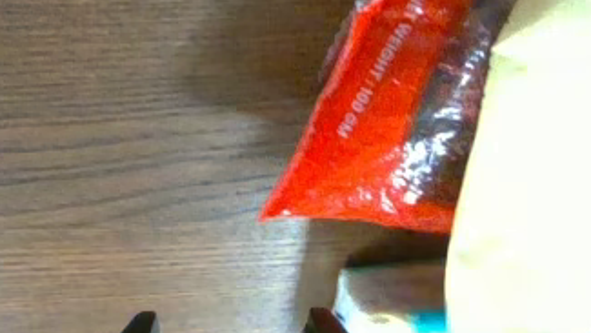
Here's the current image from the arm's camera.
how much farther pixel <150, 179> is than pixel <353, 93>: 2.6 cm
pixel <35, 268> camera distance: 17.2 cm
distance from camera to pixel <335, 91>: 14.1 cm
viewer distance to pixel <44, 286>: 17.7 cm
